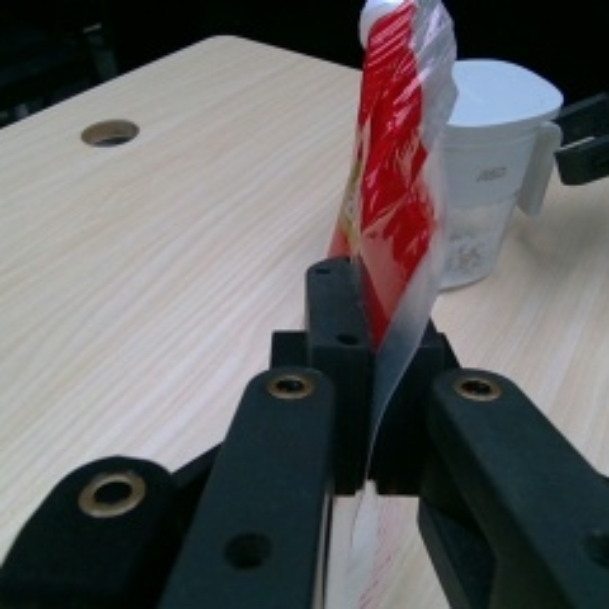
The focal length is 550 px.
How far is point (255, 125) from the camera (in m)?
0.499
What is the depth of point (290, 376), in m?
0.078
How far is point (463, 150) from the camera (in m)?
0.277
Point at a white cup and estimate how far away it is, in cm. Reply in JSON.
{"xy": [501, 133], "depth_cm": 27.2}
